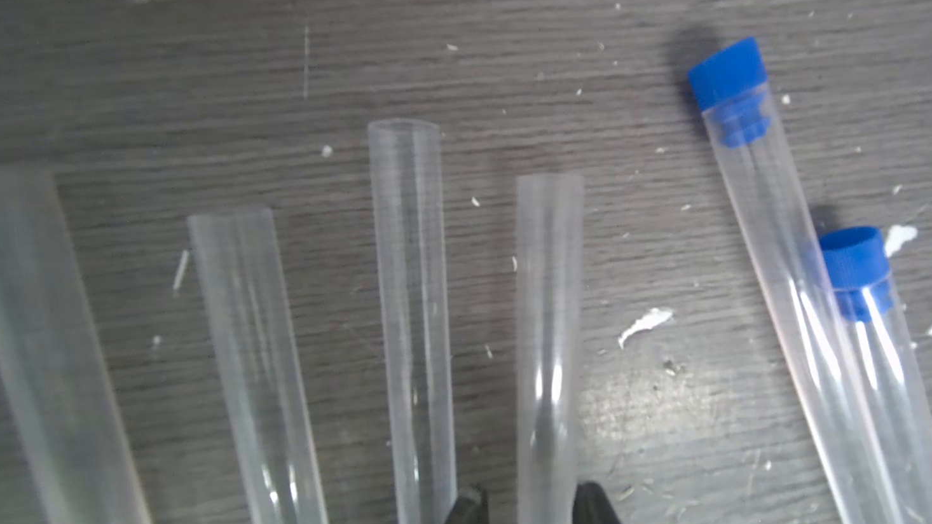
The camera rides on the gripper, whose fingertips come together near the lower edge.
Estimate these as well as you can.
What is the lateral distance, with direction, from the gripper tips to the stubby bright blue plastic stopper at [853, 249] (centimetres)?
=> right 8.2 centimetres
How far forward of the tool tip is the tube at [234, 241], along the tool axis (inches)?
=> 1.2 inches
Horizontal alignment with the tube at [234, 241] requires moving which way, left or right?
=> left
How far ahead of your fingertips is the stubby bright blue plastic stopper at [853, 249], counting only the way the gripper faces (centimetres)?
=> 3.3 centimetres
